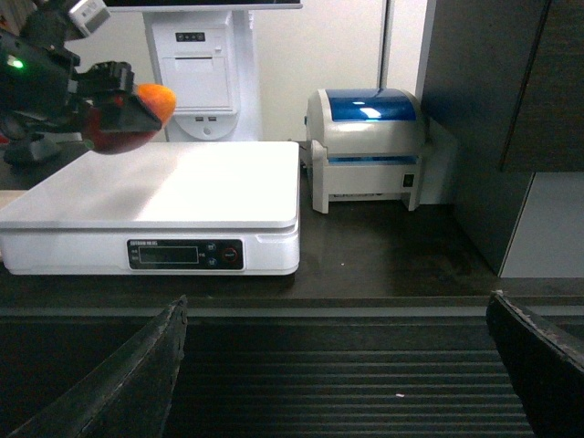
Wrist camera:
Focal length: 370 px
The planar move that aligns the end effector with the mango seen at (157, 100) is 14.4 cm to the left and 0.0 cm up.
